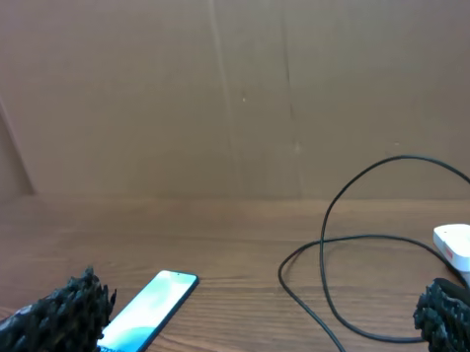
Operator: Work out how the tool tip must move in its own frame to touch the phone. [centimetres]
Robot: Left 18.1 cm, then down 28.0 cm, then forward 21.8 cm
